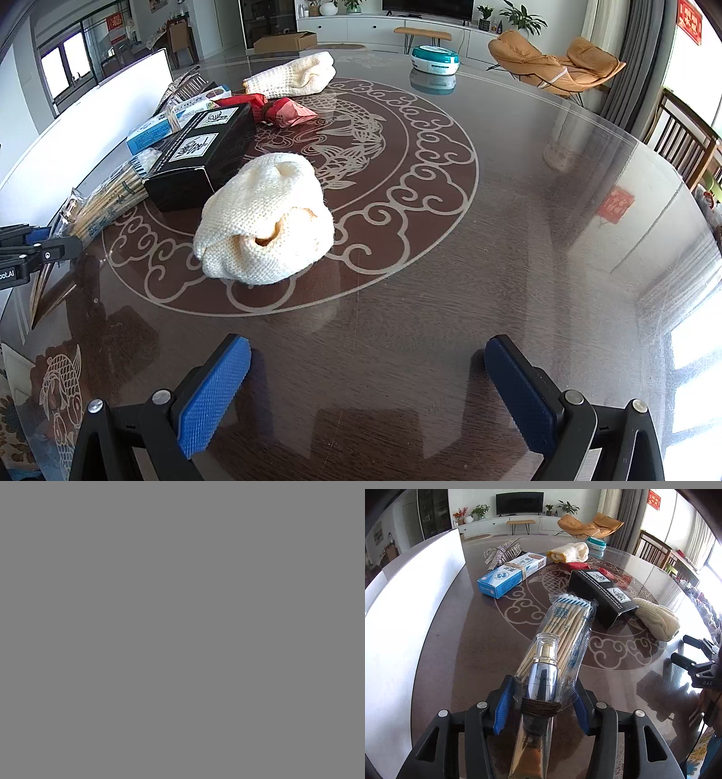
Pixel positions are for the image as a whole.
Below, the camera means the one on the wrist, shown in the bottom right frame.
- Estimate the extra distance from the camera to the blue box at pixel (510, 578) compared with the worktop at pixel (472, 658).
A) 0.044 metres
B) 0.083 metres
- A
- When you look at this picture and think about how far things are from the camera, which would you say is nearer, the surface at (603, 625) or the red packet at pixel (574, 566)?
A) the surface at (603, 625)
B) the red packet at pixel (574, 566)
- A
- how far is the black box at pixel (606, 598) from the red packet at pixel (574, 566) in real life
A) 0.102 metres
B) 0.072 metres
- A
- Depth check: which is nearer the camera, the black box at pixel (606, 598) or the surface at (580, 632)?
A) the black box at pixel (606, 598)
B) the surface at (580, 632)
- B
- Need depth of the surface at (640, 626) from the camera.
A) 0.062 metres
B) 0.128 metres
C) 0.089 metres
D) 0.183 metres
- D
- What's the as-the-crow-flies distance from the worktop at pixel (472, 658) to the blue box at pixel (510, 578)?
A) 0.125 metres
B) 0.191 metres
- A
